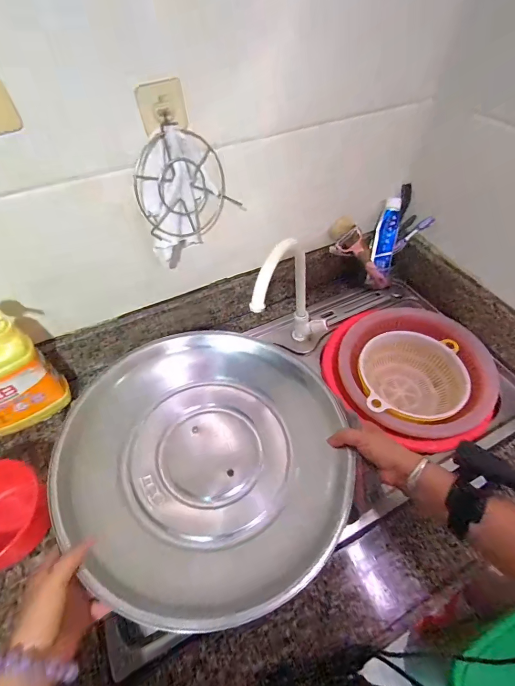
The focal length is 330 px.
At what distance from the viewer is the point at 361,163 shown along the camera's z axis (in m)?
0.58

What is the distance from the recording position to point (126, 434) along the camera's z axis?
49.8cm

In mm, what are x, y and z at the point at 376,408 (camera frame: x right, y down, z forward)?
(221, 121, 616)

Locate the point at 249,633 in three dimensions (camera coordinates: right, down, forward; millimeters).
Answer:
(-10, 376, 430)

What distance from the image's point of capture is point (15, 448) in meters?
0.59

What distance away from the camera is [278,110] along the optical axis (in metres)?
0.56

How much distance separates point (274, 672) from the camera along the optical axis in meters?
0.41

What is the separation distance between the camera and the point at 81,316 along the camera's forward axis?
62.8 cm

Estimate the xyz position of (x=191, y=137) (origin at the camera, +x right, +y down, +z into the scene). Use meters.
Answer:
(-0.096, -0.300, 0.484)

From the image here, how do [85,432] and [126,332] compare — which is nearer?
[85,432]

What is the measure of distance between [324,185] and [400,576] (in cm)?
63.1

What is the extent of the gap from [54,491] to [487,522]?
1.636ft

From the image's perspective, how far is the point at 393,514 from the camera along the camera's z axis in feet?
1.67

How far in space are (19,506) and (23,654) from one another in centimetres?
28.0

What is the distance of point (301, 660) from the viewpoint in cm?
41.2

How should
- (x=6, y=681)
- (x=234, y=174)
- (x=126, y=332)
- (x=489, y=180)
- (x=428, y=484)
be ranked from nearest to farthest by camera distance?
1. (x=6, y=681)
2. (x=428, y=484)
3. (x=489, y=180)
4. (x=234, y=174)
5. (x=126, y=332)

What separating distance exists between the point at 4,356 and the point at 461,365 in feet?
2.63

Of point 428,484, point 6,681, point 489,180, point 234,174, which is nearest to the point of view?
point 6,681

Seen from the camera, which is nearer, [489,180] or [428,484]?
[428,484]

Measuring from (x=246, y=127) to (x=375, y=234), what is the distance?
1.175 ft

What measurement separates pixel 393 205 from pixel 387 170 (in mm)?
142

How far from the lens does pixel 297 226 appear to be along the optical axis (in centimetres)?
66.8

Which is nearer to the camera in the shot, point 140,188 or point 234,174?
point 140,188
